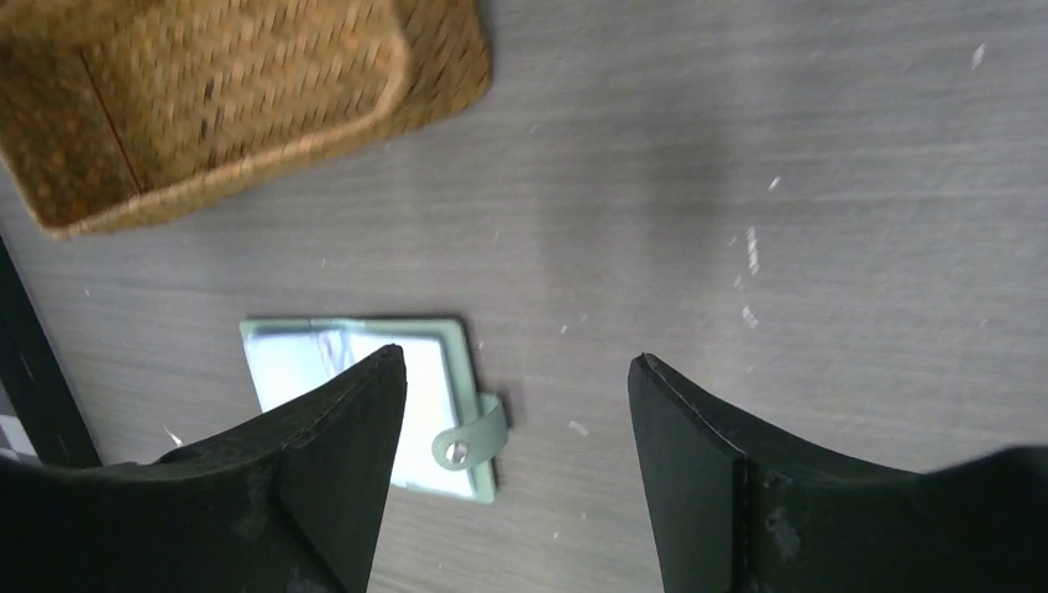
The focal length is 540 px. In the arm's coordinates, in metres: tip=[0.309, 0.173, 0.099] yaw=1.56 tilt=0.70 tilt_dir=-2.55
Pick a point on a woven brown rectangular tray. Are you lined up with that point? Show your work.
Woven brown rectangular tray: pixel (176, 99)
Going straight down, the gripper lands at: (609, 278)
Offset right in the picture ~ -0.242 m
Offset up in the picture ~ 0.073 m
Picture right, in the arm's axes = (cos(yaw), sin(yaw)) = (cos(1.56), sin(1.56)) = (0.011, 1.000)
Picture up, in the arm's axes = (-sin(yaw), cos(yaw)) = (-1.000, 0.011)
Move = offset right * picture right + offset up * picture up = -0.242 * (0.011, 1.000) + 0.073 * (-1.000, 0.011) = (-0.076, -0.241) m
Target = tip + move = (0.309, 0.173) + (-0.076, -0.241) = (0.233, -0.068) m
Distance to move = sqrt((-0.076)**2 + (-0.241)**2) = 0.253 m
Lined up (within 0.02 m)? 0.253 >= 0.02, so no
